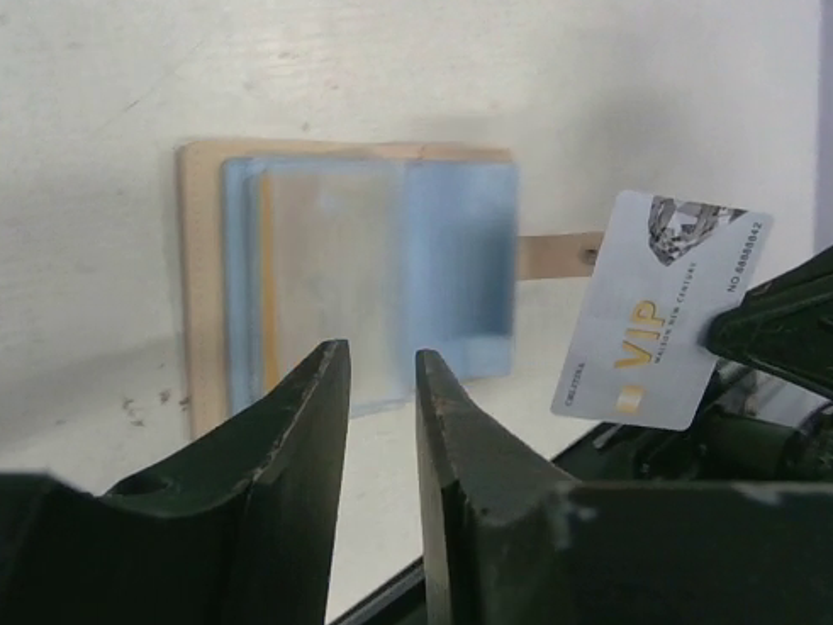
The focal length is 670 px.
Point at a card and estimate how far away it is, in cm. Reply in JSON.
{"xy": [674, 267], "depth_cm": 22.4}
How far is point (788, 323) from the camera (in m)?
0.22
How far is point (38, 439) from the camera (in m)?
0.19
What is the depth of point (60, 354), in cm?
18.7
